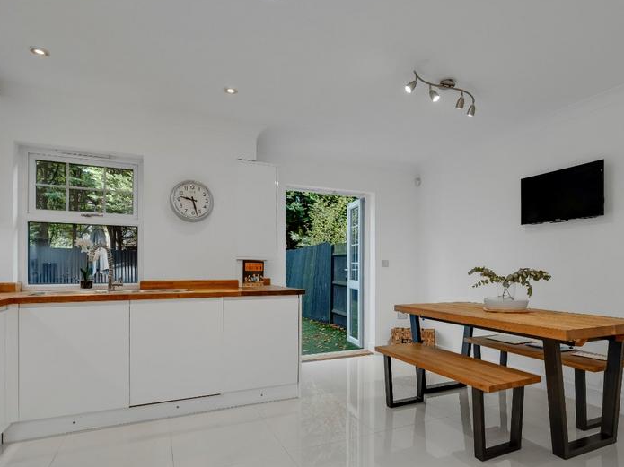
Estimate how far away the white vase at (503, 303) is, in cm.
279.5
